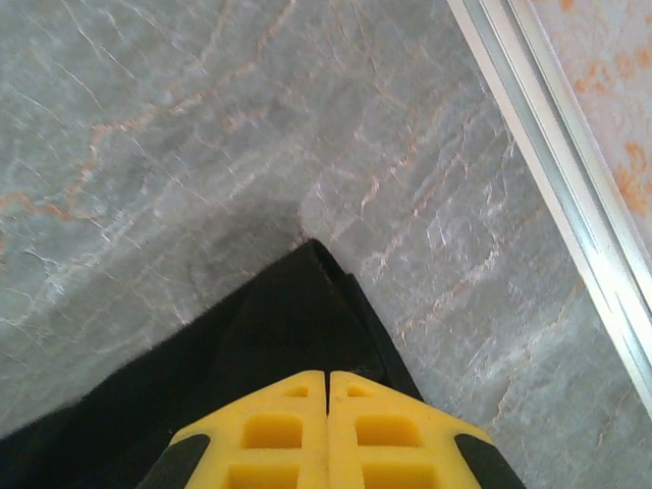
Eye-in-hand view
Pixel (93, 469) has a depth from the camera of sixteen centimetres.
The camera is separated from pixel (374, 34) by seventeen centimetres.
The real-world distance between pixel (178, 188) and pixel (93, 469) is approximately twelve centimetres.
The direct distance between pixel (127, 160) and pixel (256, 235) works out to six centimetres.
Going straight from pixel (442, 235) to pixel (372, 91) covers seven centimetres.
